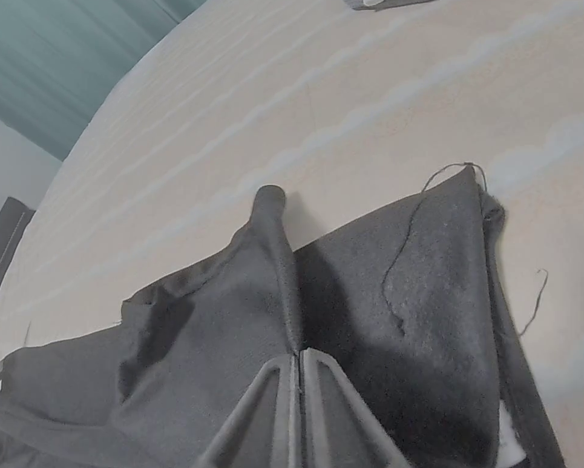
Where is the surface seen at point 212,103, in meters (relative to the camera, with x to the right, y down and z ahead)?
(-0.089, -0.142, 0.323)

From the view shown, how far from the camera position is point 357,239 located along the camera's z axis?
0.412ft

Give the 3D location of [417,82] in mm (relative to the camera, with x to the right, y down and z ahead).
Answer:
(72, -85, 158)

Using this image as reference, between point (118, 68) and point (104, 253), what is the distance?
1707 millimetres

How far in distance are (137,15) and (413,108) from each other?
1.702 m

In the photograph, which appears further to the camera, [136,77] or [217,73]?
[136,77]

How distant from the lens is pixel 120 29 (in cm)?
129.5

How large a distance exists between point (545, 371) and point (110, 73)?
2.079 metres

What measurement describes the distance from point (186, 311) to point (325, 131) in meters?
0.133

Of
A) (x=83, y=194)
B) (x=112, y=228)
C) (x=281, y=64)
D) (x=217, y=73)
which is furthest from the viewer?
(x=83, y=194)

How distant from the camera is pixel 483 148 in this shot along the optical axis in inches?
4.70

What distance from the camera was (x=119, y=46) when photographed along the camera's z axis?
1379 millimetres

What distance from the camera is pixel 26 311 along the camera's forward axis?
44.8 cm

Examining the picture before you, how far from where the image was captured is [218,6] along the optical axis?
69.8 cm

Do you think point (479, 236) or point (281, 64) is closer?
point (479, 236)

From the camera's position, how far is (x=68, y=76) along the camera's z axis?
150.6cm

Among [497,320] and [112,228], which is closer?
[497,320]

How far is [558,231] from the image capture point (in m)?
0.090

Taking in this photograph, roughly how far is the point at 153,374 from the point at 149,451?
41 mm

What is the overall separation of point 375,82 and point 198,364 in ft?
0.621

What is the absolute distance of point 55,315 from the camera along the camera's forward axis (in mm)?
339

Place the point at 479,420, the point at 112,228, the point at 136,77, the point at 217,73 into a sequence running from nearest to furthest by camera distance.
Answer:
the point at 479,420 → the point at 112,228 → the point at 217,73 → the point at 136,77

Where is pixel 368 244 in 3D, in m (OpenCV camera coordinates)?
(0.030, 0.004, 0.122)
